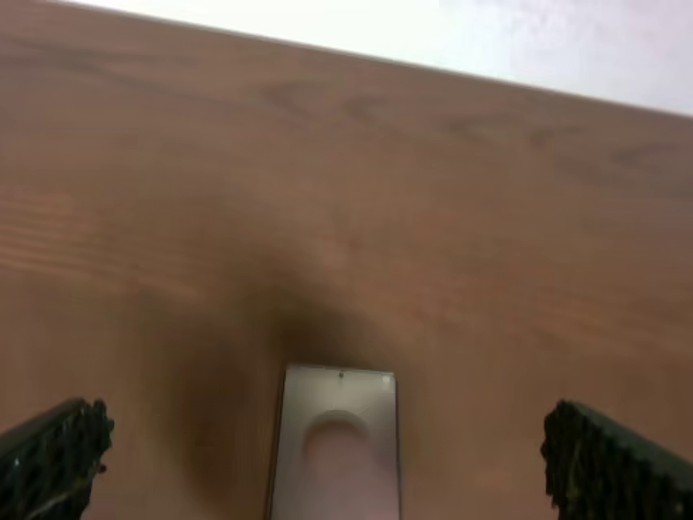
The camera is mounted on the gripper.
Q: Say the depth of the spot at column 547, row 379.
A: About 35.7 cm from the camera.
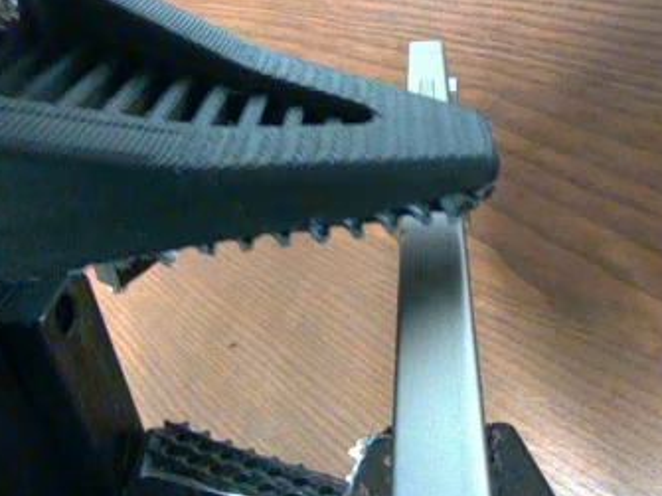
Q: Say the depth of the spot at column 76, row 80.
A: About 9.1 cm from the camera.
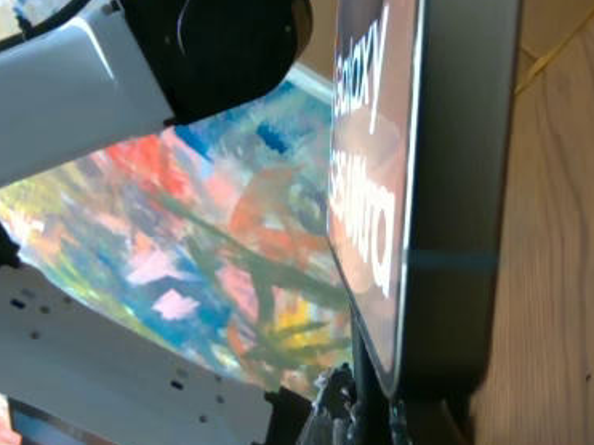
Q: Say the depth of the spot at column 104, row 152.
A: About 104.4 cm from the camera.
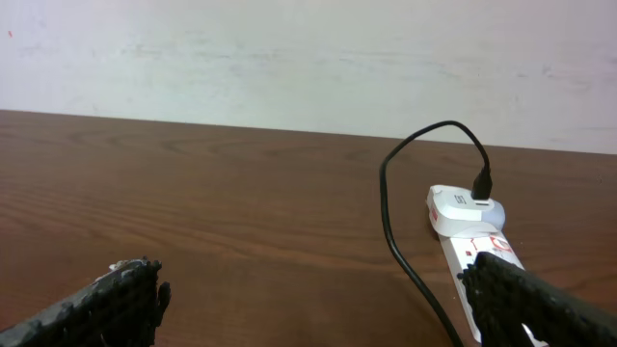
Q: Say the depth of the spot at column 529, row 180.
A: About 47.7 cm from the camera.
